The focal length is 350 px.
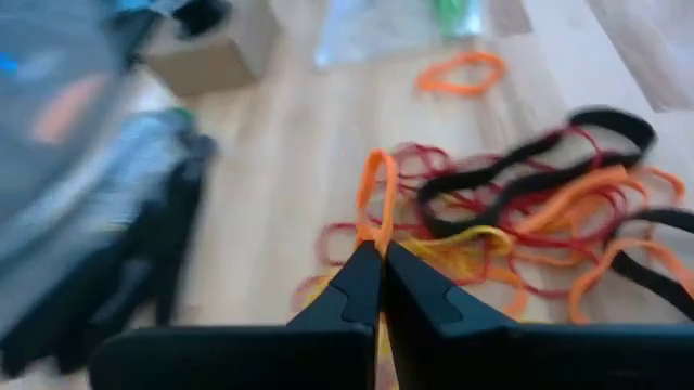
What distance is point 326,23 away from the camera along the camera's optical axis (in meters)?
0.386

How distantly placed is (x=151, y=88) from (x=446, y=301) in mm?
450

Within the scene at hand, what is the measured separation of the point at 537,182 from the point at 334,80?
0.660ft

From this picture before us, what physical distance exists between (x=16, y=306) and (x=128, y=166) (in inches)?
4.94

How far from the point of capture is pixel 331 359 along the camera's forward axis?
0.112ft

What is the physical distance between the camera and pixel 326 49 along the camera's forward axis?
1.171 feet

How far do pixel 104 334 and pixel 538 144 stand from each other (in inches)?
11.85

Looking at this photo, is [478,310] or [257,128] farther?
[257,128]

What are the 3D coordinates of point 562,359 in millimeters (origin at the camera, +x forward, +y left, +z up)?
(35, -21, -16)

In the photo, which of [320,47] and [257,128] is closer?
[257,128]

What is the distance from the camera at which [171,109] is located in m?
0.331

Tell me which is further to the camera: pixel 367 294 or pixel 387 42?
pixel 387 42

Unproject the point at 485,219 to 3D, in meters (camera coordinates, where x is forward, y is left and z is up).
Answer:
(0.191, -0.074, -0.012)

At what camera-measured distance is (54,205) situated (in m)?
0.320

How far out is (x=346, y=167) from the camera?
0.263 m

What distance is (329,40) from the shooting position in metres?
0.365

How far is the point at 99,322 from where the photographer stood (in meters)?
0.224

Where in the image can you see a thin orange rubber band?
[376,200]
